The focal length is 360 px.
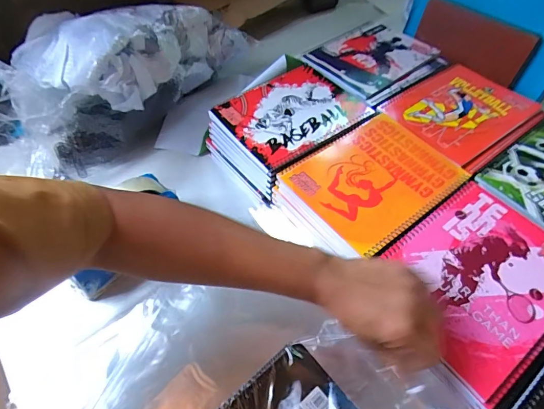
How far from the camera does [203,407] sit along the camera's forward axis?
388mm

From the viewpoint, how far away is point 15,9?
2.533 ft

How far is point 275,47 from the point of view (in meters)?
0.827

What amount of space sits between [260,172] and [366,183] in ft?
0.464

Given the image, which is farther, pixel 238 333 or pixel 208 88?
pixel 208 88

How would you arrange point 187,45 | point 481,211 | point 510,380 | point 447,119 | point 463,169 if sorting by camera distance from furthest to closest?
point 187,45 → point 447,119 → point 463,169 → point 481,211 → point 510,380

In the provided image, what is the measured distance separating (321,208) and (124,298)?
0.889ft

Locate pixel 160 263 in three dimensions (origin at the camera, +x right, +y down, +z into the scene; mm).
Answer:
(-93, 49, 301)

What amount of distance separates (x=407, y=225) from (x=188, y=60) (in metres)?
0.440

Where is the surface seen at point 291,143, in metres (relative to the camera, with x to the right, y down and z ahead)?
(0.027, -0.083, 0.491)

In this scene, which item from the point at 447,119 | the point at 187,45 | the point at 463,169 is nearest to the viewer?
the point at 463,169

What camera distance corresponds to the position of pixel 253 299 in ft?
1.532

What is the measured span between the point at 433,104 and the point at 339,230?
0.923ft

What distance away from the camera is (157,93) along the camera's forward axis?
1.850ft

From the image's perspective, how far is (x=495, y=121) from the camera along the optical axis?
1.730 ft

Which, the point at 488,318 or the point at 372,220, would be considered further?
the point at 372,220

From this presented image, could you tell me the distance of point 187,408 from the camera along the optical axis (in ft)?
1.270

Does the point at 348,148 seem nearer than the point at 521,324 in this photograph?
No

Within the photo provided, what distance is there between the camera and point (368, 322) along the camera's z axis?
0.969ft

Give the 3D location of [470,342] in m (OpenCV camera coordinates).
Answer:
(0.183, 0.127, 0.343)

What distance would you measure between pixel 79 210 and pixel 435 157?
0.425 meters

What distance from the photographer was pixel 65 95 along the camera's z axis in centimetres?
47.7

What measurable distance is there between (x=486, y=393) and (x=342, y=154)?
0.296m
